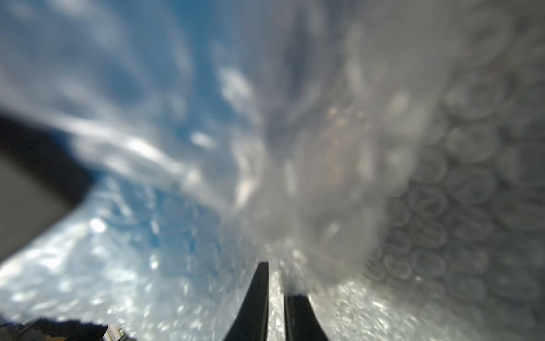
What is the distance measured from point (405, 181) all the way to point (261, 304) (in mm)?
66

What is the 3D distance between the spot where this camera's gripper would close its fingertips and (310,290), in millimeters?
26

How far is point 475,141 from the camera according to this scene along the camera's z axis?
0.050 meters

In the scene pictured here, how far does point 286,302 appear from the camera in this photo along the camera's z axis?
2.93 inches

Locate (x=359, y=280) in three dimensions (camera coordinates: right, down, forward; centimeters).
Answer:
(4.1, 5.1, 9.1)

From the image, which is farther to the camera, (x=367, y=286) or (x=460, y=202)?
(x=367, y=286)

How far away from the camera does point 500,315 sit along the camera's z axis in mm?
62

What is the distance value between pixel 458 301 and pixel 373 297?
0.032 m

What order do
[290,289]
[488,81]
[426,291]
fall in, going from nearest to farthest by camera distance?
[488,81] < [426,291] < [290,289]

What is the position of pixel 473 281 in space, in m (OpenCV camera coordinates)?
(0.065, 0.035, 0.062)

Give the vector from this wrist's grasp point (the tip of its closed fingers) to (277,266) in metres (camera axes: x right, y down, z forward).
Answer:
(0.001, 0.000, 0.009)

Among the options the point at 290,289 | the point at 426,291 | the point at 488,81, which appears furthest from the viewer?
the point at 290,289

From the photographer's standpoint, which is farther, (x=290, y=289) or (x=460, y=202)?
(x=290, y=289)

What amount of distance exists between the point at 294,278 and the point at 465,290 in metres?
0.069

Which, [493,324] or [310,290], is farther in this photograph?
[310,290]

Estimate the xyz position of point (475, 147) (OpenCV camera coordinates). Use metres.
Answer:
(0.053, -0.005, 0.050)

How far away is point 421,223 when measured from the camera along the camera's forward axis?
65 mm

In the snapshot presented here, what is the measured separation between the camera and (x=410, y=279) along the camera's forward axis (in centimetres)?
7.5

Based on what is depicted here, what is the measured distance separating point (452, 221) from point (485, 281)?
21 millimetres

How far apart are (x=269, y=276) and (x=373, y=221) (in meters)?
0.064

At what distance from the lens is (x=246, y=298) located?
0.074 meters

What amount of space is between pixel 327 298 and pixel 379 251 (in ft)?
0.150

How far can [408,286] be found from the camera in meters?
0.076

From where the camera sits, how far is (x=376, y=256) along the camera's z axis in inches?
3.18

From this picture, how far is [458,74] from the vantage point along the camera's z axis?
48 millimetres
